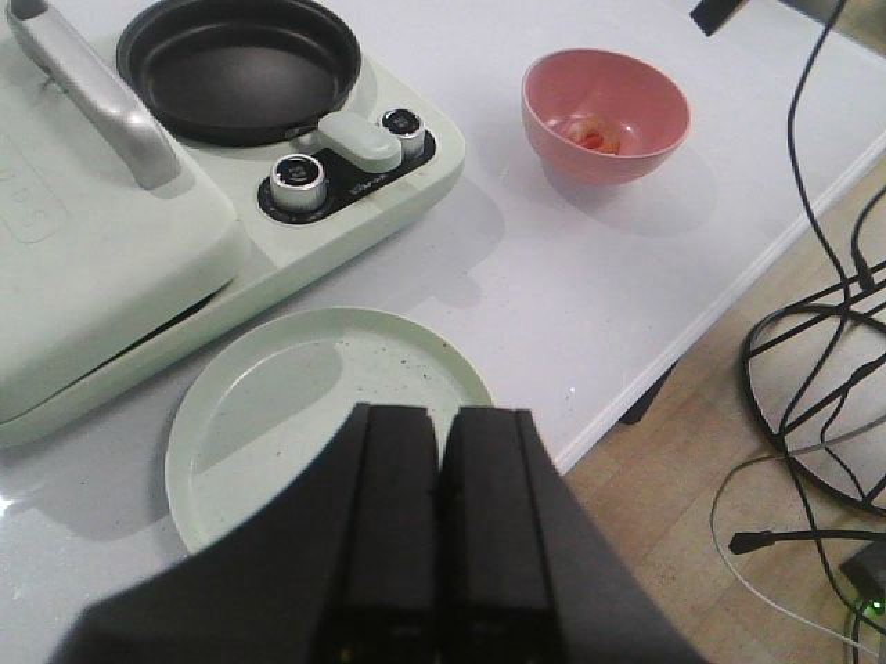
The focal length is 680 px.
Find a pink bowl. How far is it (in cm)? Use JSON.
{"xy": [576, 83], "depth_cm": 58.2}
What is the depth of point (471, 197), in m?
0.538
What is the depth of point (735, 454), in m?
1.299
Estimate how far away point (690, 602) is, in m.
1.130
